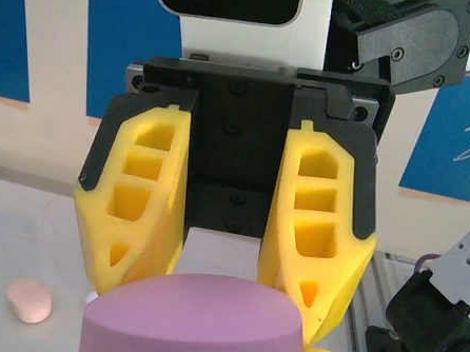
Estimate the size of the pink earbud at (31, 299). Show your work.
Real size ~ 4.4 cm
Endpoints: (12, 309), (48, 291)
Apparent size = sqrt((48 - 12)**2 + (309 - 291)**2) = 40 px
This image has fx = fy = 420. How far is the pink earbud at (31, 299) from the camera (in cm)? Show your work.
Depth = focal length * real size / apparent size = 420 * 4.4 / 40 = 46.2 cm
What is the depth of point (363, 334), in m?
0.535
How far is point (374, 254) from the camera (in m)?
0.713
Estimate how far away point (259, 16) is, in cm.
12.1
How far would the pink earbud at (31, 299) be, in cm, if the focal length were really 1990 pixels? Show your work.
Depth = focal length * real size / apparent size = 1990 * 4.4 / 40 = 218.9 cm
